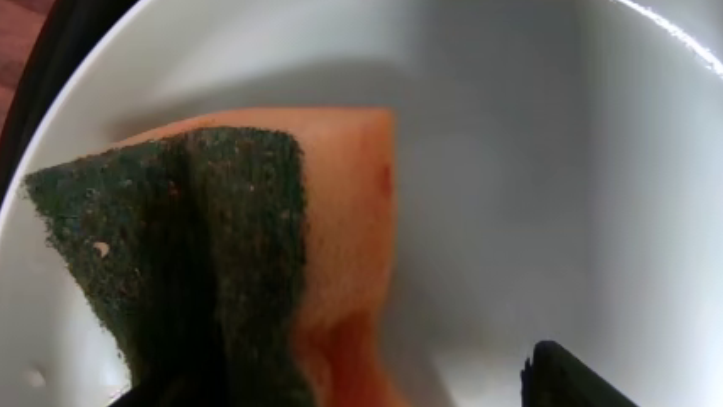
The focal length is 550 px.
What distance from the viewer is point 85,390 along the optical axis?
0.114 metres

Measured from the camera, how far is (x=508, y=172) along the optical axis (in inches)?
4.78

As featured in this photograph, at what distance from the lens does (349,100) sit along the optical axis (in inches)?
4.74

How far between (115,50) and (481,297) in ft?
0.292

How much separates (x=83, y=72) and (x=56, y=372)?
0.059m

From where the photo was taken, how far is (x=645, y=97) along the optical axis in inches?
4.69

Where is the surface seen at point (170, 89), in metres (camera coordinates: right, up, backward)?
(-0.039, 0.023, -0.112)

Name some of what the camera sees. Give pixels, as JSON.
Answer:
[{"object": "sponge", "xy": [253, 243]}]

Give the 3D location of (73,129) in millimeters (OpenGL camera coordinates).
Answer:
(-53, 14, -102)

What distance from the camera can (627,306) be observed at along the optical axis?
4.78 inches

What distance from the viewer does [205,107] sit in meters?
0.117

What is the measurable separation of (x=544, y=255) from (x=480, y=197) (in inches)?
0.75

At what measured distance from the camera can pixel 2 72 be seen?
123mm

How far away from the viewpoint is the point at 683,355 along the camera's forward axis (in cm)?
12.1

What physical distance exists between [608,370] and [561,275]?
0.023 meters
